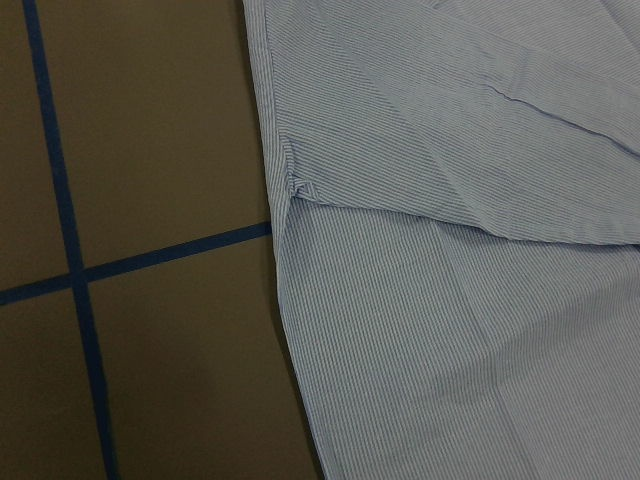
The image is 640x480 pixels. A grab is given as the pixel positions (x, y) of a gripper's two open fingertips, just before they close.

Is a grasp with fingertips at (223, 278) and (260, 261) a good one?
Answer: No

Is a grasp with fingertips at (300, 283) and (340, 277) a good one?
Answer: No

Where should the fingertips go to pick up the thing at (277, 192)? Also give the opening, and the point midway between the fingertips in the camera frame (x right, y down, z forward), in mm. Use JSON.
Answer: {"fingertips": [[258, 268], [298, 265]], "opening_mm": 27, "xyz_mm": [-29, 17, 317]}

